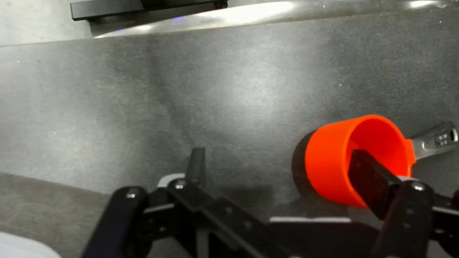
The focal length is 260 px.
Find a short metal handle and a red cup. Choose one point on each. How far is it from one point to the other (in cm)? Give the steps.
Short metal handle: at (434, 142), depth ≈ 19.2 cm
Red cup: at (367, 133), depth ≈ 17.3 cm
Offset across the image ≈ 5.9 cm
Depth offset = 19.2 − 17.3 = 1.9 cm
Distance = √(offset across the image² + depth offset²) = √(5.9² + 1.9²) = 6.2 cm
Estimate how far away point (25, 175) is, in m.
0.166
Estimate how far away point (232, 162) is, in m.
0.178
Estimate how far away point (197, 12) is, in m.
1.050
